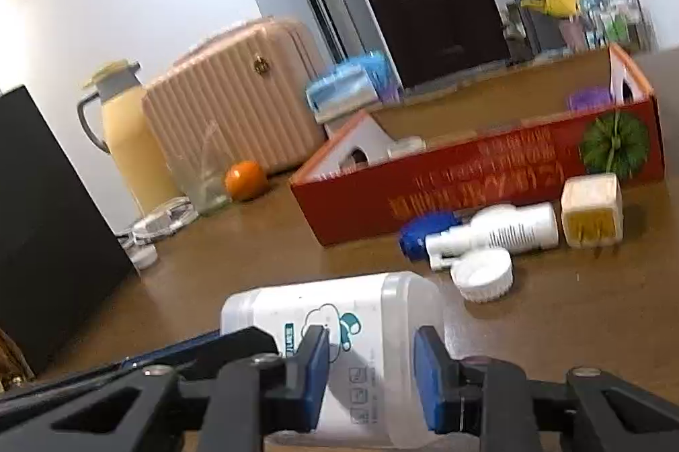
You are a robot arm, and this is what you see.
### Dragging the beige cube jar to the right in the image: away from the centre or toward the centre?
Away from the centre.

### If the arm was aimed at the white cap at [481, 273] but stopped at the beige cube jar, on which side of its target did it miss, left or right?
Right.

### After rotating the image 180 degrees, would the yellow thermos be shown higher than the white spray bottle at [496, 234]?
No.

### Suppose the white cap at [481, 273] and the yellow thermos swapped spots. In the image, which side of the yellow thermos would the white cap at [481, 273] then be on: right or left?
Left.

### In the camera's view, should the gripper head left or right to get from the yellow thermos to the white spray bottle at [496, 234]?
Right.

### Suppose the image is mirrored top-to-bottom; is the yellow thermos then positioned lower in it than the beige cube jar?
Yes.

